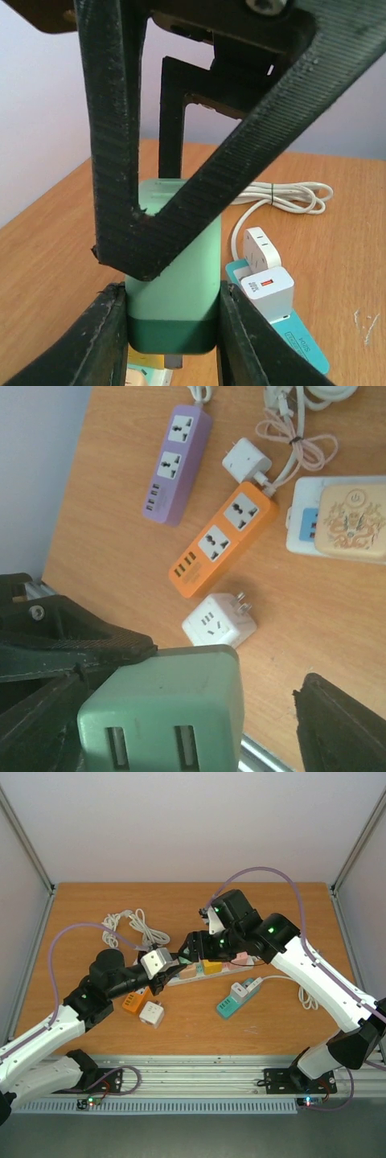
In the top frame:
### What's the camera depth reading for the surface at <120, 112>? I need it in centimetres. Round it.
The camera is 7 cm from the surface at <120, 112>.

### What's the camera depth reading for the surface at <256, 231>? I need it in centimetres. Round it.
The camera is 38 cm from the surface at <256, 231>.

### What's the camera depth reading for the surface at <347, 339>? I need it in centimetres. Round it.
The camera is 35 cm from the surface at <347, 339>.

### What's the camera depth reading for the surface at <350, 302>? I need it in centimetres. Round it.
The camera is 39 cm from the surface at <350, 302>.

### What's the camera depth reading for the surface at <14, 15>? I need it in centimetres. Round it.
The camera is 55 cm from the surface at <14, 15>.

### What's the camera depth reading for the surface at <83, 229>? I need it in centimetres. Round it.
The camera is 56 cm from the surface at <83, 229>.

